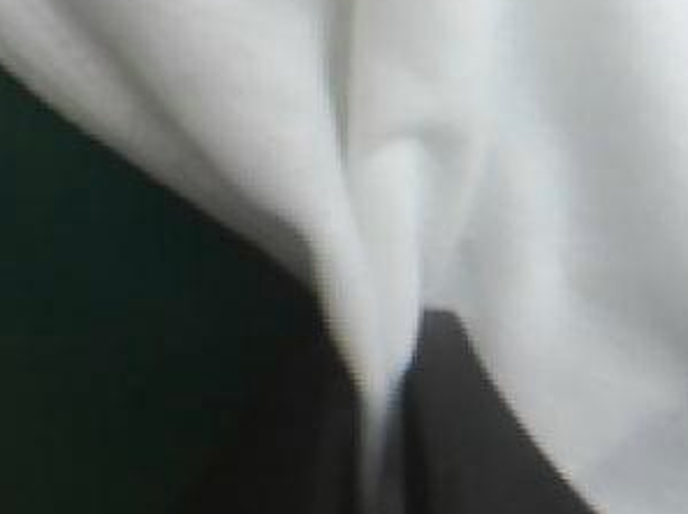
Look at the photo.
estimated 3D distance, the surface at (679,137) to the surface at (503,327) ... 3 centimeters
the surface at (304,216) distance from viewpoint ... 11 centimeters
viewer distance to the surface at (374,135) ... 11 centimeters
